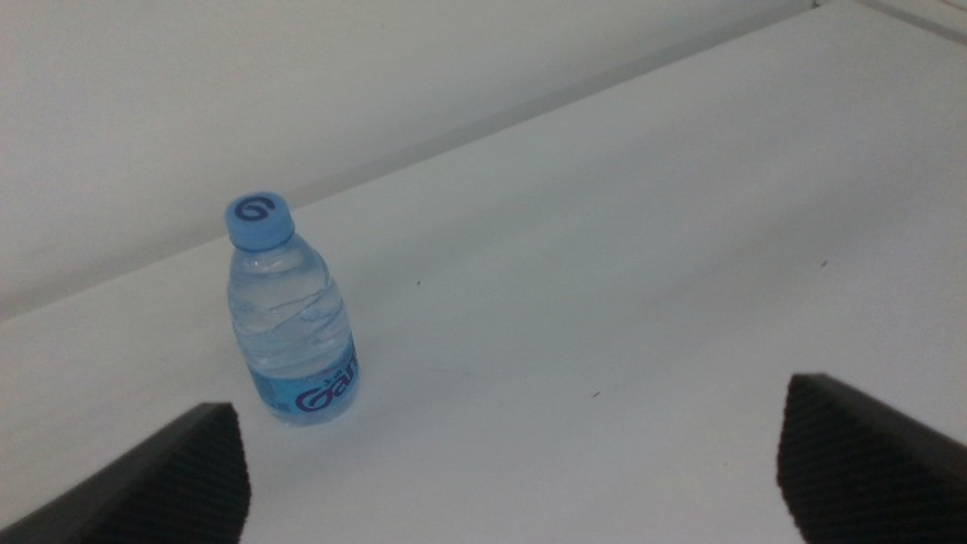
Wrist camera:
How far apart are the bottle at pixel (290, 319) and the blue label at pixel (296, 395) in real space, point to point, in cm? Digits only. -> 6.5
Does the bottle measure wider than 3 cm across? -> yes
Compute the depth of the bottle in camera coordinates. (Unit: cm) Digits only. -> 38.6
